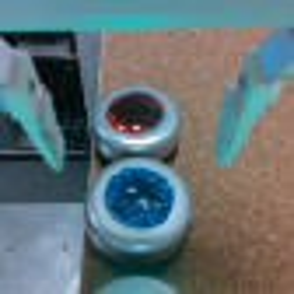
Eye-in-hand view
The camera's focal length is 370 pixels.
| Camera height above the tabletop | 23.5 centimeters |
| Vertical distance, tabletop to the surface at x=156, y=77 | 0.0 centimeters |
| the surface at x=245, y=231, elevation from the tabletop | 0.0 centimeters |
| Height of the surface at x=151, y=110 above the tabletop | 4.1 centimeters |
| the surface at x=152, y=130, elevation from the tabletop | 3.9 centimeters |
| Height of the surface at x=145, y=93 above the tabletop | 4.0 centimeters |
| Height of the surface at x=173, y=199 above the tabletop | 3.9 centimeters |
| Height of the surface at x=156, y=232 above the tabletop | 3.7 centimeters |
